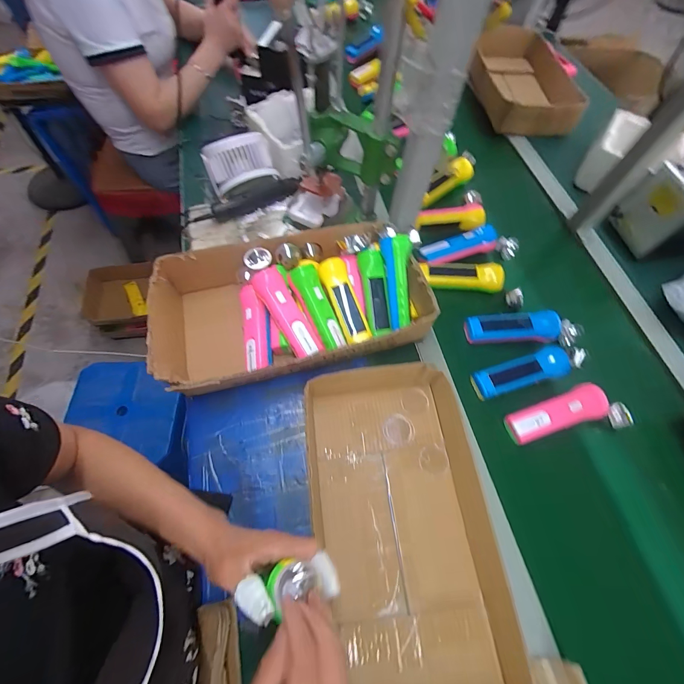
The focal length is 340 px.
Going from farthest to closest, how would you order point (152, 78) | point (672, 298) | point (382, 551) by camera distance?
point (152, 78) → point (672, 298) → point (382, 551)

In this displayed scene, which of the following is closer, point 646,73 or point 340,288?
point 340,288

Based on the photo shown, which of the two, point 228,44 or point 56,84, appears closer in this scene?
point 228,44

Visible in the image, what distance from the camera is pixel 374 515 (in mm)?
476

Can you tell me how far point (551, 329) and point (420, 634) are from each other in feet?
1.66

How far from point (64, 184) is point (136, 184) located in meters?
1.06

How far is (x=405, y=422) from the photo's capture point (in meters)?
0.53

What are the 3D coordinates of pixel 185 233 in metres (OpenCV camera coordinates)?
(-0.323, -0.224, 0.693)

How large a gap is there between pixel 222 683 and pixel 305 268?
0.54m

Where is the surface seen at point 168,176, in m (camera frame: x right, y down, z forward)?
(-0.533, -0.509, 1.034)

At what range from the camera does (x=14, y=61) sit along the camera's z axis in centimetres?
111.3

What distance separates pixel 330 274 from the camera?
0.56 metres

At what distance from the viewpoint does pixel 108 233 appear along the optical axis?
5.179ft

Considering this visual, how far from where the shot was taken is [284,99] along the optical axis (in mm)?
782

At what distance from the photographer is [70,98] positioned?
1.07m

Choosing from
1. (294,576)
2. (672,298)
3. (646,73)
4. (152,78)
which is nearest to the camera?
(294,576)

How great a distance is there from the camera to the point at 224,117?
34.50 inches

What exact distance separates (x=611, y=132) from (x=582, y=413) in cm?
67.0

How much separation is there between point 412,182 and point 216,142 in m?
0.39

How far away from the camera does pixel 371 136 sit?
53.1 centimetres

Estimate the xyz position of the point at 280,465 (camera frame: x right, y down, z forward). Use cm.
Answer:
(-9.3, 18.6, 50.6)

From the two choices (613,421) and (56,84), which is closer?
(613,421)

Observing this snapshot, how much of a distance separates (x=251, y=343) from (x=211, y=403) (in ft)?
0.38
